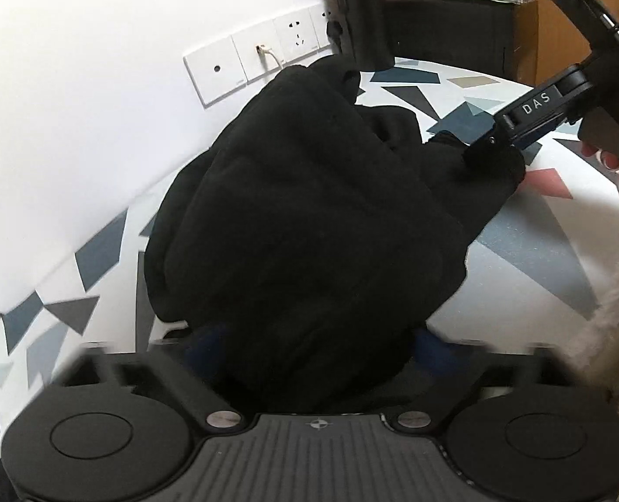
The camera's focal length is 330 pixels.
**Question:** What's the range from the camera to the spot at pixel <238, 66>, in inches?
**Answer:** approx. 18.9 in

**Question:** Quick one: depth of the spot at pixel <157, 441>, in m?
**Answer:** approx. 0.050 m

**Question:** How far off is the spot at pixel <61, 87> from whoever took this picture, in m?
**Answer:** approx. 0.307 m

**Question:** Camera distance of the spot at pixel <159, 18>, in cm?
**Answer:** approx. 34.9 cm

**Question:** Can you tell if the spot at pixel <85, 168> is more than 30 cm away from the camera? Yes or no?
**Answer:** yes

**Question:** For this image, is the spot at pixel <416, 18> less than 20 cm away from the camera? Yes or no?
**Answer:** no

